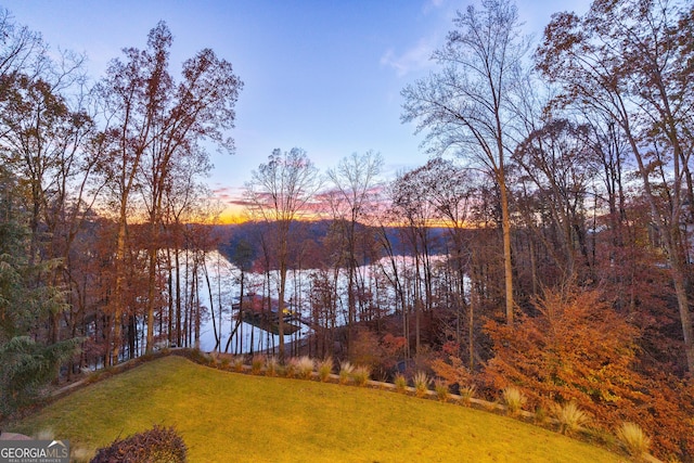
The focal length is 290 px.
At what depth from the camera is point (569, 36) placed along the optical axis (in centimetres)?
775

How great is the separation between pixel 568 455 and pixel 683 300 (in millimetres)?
5419

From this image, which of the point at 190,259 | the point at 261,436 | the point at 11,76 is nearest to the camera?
the point at 261,436

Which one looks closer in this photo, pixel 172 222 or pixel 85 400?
pixel 85 400

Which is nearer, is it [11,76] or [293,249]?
[11,76]

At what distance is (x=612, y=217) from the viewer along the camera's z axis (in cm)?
1204

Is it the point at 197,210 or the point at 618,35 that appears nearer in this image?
the point at 618,35

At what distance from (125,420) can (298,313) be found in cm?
1710

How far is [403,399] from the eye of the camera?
6219 millimetres

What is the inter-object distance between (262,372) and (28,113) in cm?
931

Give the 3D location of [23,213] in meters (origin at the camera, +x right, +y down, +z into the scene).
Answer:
(-5.95, -0.34, 5.31)

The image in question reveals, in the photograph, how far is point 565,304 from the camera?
21.2 ft

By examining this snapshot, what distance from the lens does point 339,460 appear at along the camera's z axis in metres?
4.07

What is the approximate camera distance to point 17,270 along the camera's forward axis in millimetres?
5191

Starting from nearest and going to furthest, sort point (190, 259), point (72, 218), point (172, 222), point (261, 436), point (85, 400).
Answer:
point (261, 436) < point (85, 400) < point (72, 218) < point (172, 222) < point (190, 259)

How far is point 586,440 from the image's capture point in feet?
15.9

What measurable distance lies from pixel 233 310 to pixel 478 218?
72.3ft

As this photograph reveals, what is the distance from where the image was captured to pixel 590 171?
43.8 ft

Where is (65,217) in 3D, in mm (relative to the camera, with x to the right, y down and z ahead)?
(-10492, -526, 10766)

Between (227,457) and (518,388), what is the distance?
5676 mm

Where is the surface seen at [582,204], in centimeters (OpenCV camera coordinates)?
(1234, -142, 1511)

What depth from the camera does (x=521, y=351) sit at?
6586mm

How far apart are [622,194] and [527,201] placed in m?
3.58
